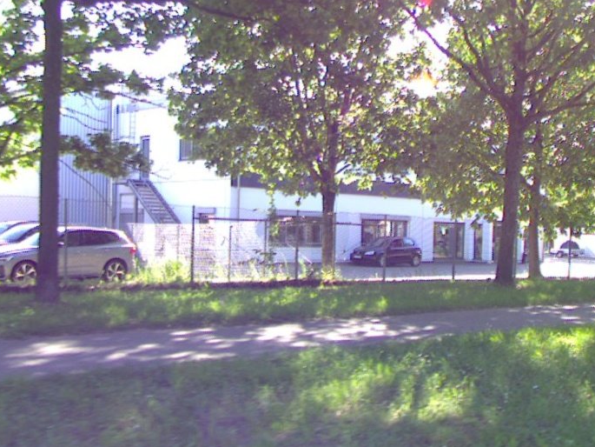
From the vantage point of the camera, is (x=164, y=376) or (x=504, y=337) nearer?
(x=164, y=376)

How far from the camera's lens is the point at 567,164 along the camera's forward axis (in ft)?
92.1

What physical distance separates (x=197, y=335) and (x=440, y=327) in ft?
12.5

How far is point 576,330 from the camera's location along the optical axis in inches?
476

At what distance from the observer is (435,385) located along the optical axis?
7.98 meters

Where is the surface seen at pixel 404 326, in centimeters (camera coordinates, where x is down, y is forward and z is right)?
(144, 1260, 154)

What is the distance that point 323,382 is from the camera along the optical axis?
7904mm

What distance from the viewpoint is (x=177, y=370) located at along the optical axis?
7.68 meters

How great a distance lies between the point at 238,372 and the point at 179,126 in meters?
16.0

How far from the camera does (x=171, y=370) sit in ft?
25.4

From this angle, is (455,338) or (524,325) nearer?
(455,338)

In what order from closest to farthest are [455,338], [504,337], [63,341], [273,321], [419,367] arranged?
[419,367] < [63,341] < [455,338] < [504,337] < [273,321]

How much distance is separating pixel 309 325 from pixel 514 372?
3.90 metres

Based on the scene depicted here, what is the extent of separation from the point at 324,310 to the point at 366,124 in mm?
6466

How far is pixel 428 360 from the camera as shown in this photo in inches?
365

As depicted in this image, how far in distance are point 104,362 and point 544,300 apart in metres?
11.4

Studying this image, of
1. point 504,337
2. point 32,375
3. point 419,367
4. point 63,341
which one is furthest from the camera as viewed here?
point 504,337

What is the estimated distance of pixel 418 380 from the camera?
8182 mm

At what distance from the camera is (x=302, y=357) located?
8853 millimetres

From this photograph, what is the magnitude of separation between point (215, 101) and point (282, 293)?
777 cm

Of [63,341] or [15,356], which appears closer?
[15,356]

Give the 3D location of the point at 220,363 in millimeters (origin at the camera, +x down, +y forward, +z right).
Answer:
(1310, 8301, -759)

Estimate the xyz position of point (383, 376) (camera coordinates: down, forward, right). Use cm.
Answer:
(139, 815, 80)
